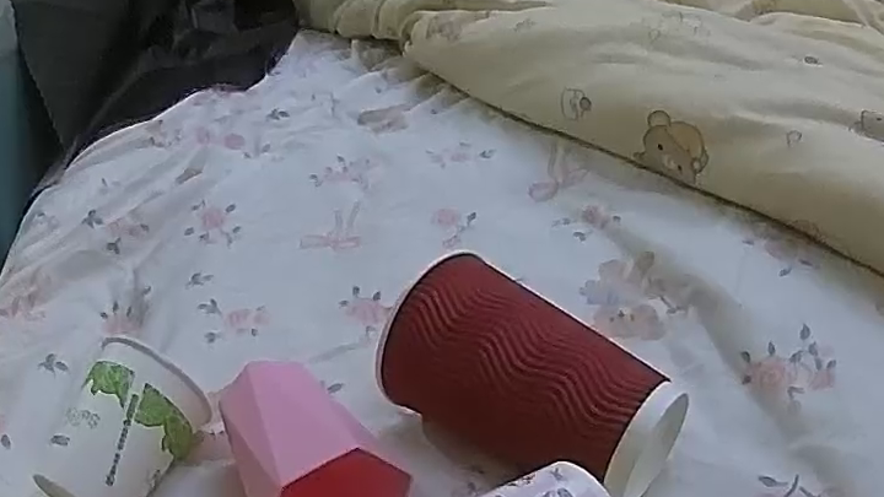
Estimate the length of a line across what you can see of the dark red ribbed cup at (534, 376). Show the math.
True size ≈ 7.0 cm
Edge pixels: (492, 454), (568, 314)
Size in the image = sqrt((568 - 492)^2 + (454 - 314)^2) = 159 px
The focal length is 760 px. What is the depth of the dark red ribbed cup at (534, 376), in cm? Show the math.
Distance from the camera = focal length * true size / size in the image = 760 * 7.0 / 159 = 33.5 cm
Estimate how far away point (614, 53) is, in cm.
53.5
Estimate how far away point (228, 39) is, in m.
0.943
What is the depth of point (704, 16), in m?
0.543
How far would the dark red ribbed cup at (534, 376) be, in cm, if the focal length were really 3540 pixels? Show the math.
Distance from the camera = focal length * true size / size in the image = 3540 * 7.0 / 159 = 155.8 cm
